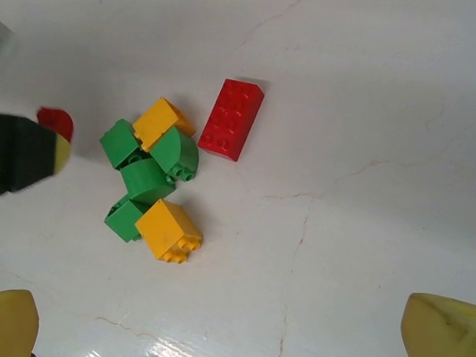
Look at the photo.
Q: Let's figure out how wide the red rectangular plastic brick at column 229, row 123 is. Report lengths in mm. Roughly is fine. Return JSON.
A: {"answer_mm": 36}
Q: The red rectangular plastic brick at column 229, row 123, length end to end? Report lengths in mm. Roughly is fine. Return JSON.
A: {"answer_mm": 63}
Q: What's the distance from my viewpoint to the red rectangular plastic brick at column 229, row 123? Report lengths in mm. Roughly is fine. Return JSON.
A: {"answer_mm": 302}
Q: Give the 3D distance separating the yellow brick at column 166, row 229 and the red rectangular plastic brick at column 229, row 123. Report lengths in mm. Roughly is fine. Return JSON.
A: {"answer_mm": 98}
